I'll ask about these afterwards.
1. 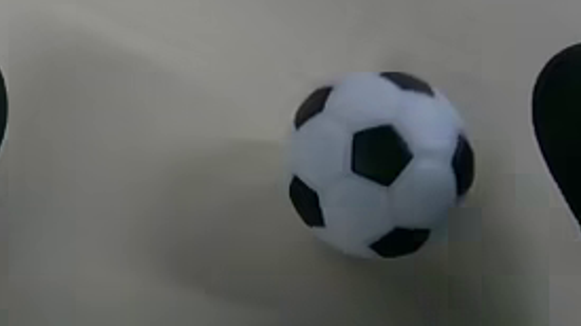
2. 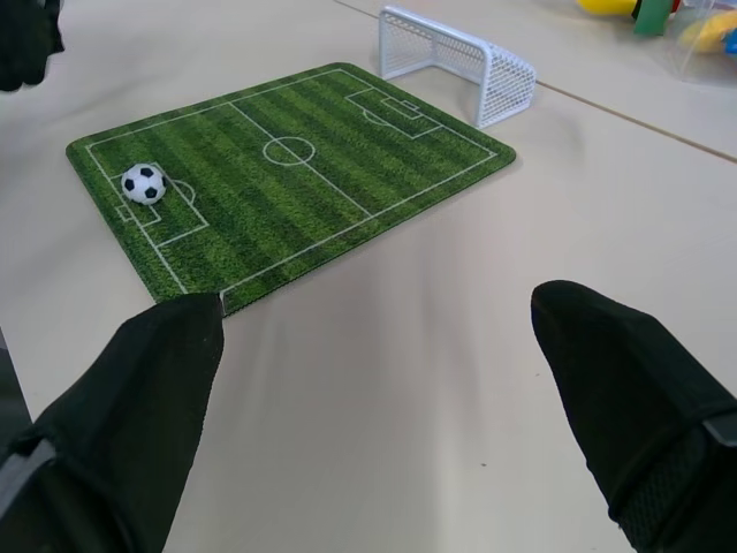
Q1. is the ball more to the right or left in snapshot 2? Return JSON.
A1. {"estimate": "left"}

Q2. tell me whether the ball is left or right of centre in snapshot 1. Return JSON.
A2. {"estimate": "right"}

